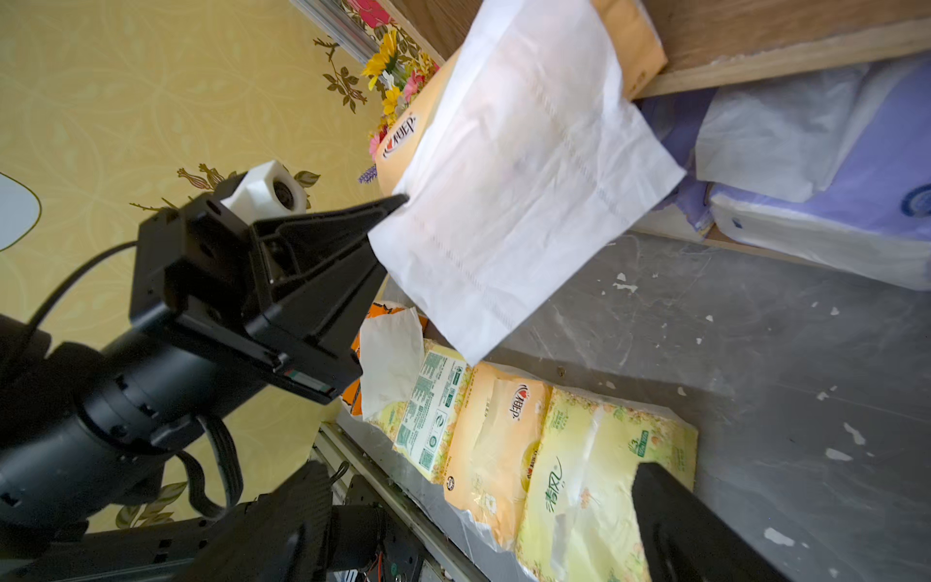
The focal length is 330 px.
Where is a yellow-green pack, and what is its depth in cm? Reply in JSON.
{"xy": [603, 478], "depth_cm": 21.1}
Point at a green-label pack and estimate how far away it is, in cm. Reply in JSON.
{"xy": [433, 402], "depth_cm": 34.6}
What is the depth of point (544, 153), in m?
0.127
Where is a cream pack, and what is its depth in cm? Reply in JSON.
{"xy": [499, 433], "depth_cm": 27.8}
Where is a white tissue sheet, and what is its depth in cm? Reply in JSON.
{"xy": [520, 202], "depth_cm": 13.5}
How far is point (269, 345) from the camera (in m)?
0.137
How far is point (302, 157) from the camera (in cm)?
65.9
